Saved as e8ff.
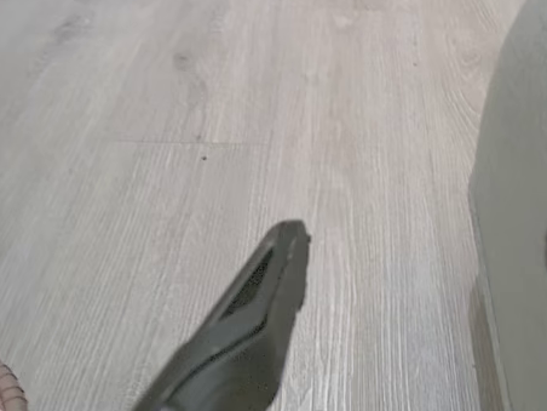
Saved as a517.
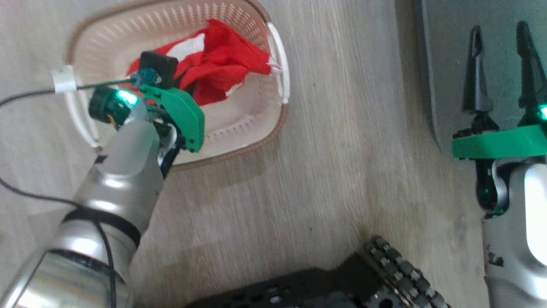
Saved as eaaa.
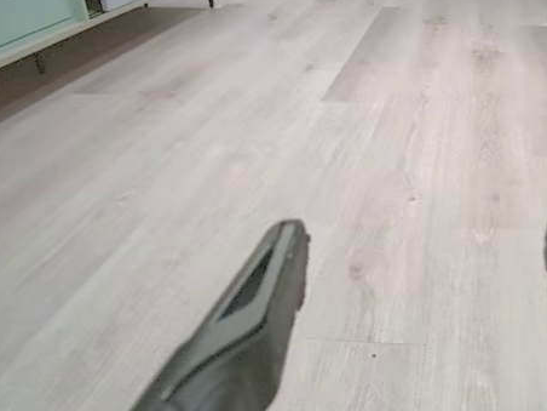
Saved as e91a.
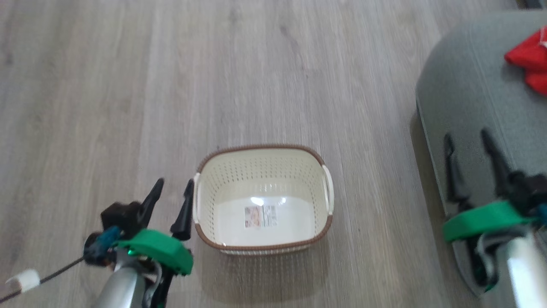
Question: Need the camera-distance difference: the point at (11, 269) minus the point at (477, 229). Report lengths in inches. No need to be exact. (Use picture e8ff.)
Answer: by 7 in

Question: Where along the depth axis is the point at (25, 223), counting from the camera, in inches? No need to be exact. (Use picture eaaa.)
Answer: The camera is 51 in from the point at (25, 223).

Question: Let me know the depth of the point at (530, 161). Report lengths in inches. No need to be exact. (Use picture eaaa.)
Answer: About 50 in from the camera.

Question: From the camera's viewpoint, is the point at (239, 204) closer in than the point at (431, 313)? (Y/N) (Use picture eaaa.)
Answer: N

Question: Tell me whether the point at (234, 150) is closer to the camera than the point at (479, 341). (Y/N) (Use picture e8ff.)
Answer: N

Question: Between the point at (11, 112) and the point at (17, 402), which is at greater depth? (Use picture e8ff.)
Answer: The point at (11, 112) is more distant.

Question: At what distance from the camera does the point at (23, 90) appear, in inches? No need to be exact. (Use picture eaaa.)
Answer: It's roughly 81 in from the lens.

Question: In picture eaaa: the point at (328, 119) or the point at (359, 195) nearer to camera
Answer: the point at (359, 195)

